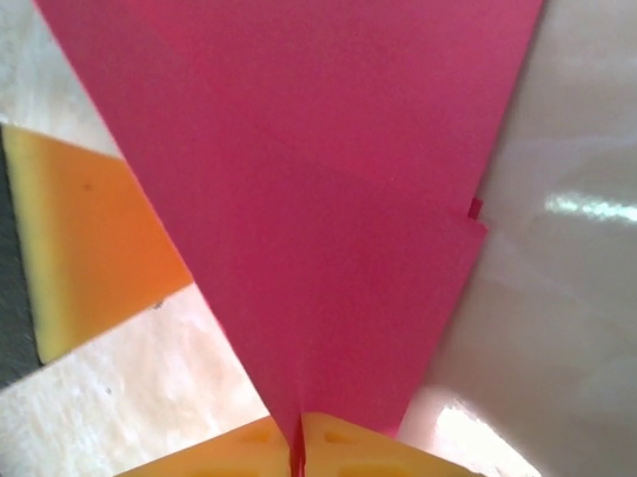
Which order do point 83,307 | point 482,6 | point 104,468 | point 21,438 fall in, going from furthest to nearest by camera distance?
point 21,438, point 104,468, point 482,6, point 83,307

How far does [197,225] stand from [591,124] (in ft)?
0.224

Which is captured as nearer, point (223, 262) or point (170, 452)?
point (223, 262)

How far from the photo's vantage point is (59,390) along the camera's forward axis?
0.849ft

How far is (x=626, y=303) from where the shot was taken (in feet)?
0.261

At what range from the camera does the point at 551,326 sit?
8.7cm

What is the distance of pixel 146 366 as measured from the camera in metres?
0.189

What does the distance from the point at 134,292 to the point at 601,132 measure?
0.082m

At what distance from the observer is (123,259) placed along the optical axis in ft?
0.236

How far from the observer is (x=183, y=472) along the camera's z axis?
2.55 inches

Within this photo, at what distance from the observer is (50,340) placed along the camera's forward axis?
0.064 m

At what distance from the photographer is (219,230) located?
71 millimetres

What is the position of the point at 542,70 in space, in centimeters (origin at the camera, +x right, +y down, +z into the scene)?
(4.0, -3.0, 8.6)

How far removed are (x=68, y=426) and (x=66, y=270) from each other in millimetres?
242

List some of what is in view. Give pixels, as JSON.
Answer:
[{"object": "paper", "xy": [320, 207]}]

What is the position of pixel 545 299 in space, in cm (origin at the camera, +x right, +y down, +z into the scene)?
(4.3, 1.2, 8.8)

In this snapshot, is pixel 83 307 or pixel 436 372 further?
pixel 436 372

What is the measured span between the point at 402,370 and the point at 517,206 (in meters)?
0.040
